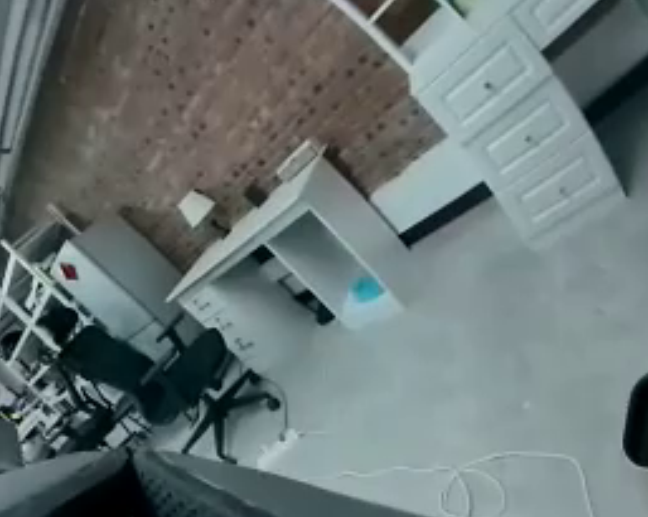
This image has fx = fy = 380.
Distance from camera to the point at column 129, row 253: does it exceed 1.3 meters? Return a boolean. True
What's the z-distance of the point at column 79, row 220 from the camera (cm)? About 278.6 centimeters
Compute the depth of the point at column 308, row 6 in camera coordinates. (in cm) About 172.5 centimeters
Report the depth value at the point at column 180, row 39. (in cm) About 185.4 centimeters
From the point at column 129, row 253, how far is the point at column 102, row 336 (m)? About 0.822 meters
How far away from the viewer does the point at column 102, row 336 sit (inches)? About 73.6 inches
